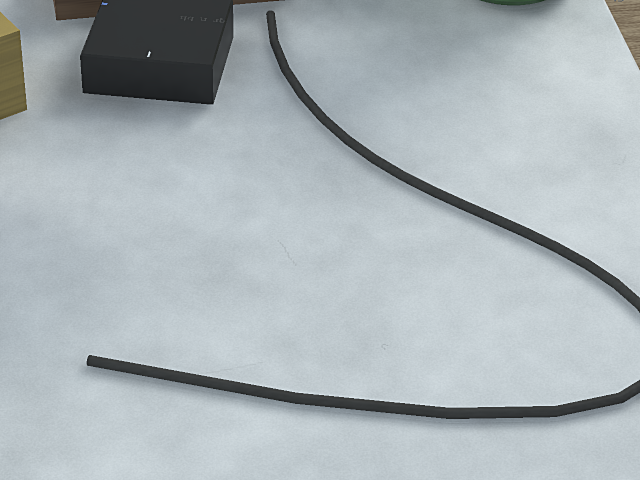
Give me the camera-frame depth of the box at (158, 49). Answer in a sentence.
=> Relative to the camera, the box at (158, 49) sits at a depth of 89.9 cm.
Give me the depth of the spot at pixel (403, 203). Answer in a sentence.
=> In camera coordinates, the spot at pixel (403, 203) has a depth of 85.0 cm.
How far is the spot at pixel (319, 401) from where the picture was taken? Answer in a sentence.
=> The spot at pixel (319, 401) lies at roughly 75.0 cm from the camera.
